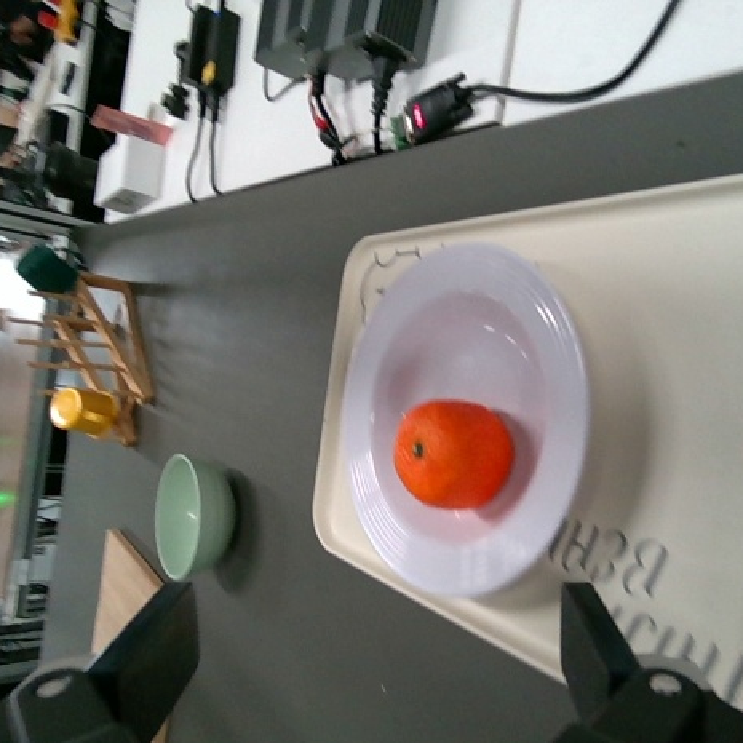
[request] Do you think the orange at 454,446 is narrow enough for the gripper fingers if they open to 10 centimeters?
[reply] yes
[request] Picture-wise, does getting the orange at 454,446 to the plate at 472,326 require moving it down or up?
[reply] up
